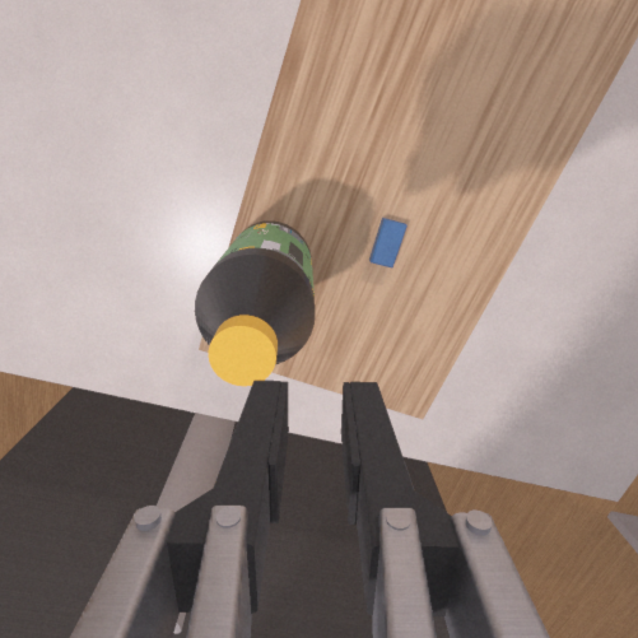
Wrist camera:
Query: What's nearer the camera in this picture, the bottle located at (256,298) or the block located at (387,242)?
Result: the bottle
Query: Range to pixel (49,152)?
Result: roughly 31.4 centimetres
Query: the depth at pixel (27,185)?
Result: roughly 32.2 centimetres
Query: How far is pixel (517,70) from where the picture was taken?
Result: roughly 30.5 centimetres
Query: Estimate how far from the lens pixel (563,105) is.
Result: roughly 31.4 centimetres
Query: Depth to pixel (127,240), please.
Result: roughly 34.0 centimetres
Query: Measure the block located at (387,242) to the bottle located at (256,298), straight line.
Result: roughly 16.3 centimetres
Query: For this image, determine the depth of pixel (274,94).
Result: roughly 30.5 centimetres
